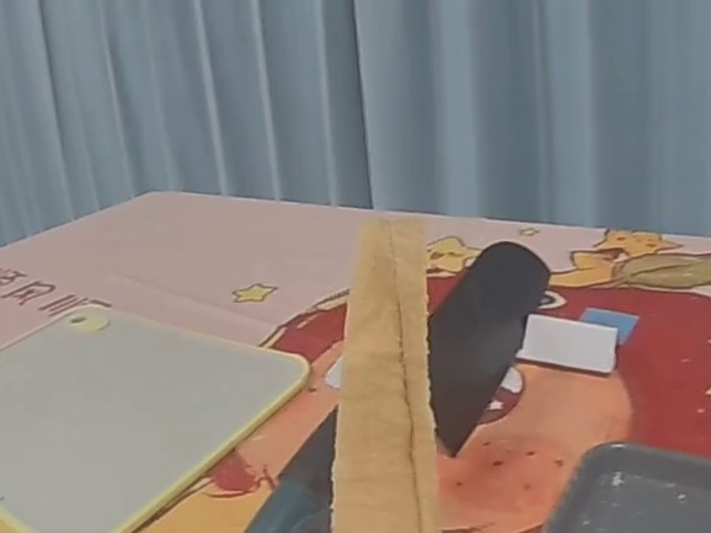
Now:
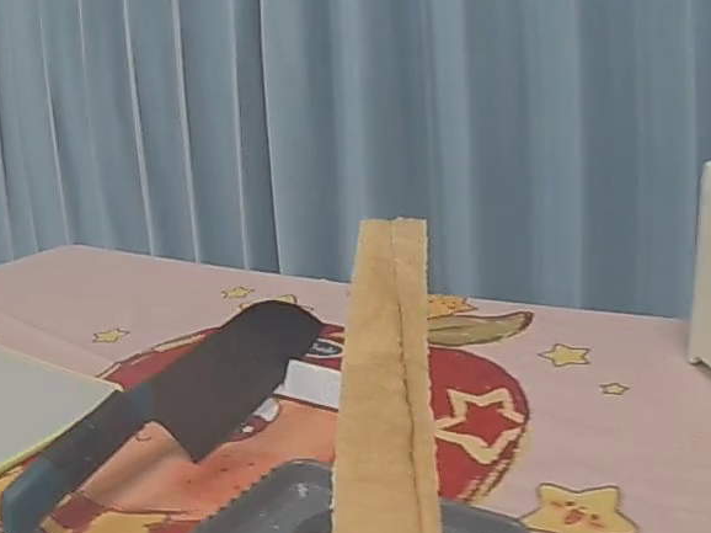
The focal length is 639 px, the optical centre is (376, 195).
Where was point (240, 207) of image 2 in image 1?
[328, 148]
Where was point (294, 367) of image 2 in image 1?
[534, 323]
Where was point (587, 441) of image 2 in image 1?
out of view
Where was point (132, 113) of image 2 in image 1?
[200, 55]
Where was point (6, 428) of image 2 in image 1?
[168, 424]
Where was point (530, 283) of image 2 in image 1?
[655, 224]
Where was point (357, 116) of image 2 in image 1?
[461, 46]
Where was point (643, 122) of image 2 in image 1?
out of view
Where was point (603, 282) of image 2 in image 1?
out of view
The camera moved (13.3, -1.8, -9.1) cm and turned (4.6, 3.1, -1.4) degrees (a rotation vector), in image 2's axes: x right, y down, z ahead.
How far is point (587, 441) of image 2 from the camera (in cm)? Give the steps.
Same point in image 1: out of view, so can't triangulate
Depth ~ 37.7 cm
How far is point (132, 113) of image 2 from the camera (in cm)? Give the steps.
Same point in image 1: (200, 55)
Lens distortion: too large to triangulate
Depth ~ 158.1 cm
